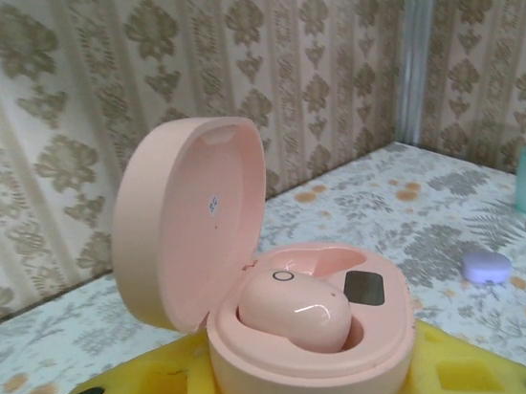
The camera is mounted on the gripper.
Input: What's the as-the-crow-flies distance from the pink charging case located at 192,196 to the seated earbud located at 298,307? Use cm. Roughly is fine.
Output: 3 cm.
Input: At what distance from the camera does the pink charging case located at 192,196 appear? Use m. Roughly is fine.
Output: 0.08 m.
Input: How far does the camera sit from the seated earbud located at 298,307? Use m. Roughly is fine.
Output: 0.06 m.
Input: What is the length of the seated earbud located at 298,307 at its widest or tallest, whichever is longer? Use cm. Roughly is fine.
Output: 2 cm.
